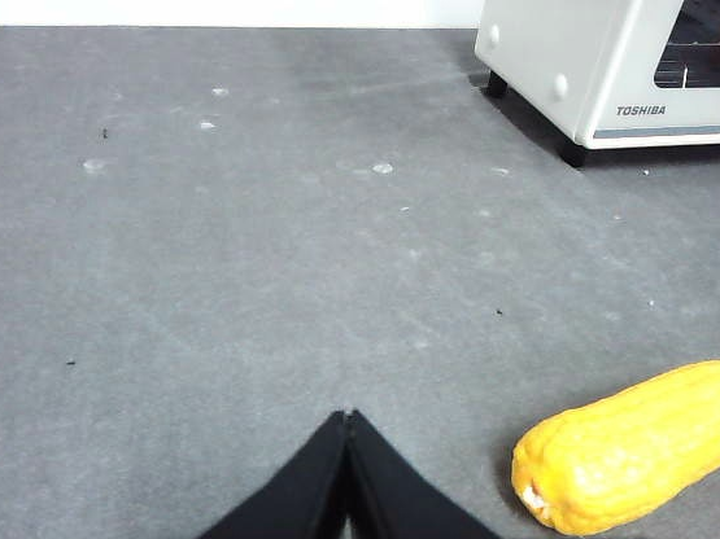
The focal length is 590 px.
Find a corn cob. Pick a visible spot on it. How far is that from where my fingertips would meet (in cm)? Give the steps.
Where the fingertips would meet: pixel (350, 453), depth ≈ 12.3 cm
Corn cob: pixel (602, 463), depth ≈ 20.5 cm
Forward = object depth - fingertip depth = 20.5 - 12.3 = 8.2 cm
Right of the fingertips ≈ 8.8 cm
Down from the fingertips ≈ 2.3 cm
Straight-line distance = √(forward² + right² + down²) = √(8.2² + 8.8² + 2.3²) = 12.2 cm
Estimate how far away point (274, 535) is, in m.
0.080
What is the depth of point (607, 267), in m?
0.367
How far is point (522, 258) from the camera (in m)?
0.368
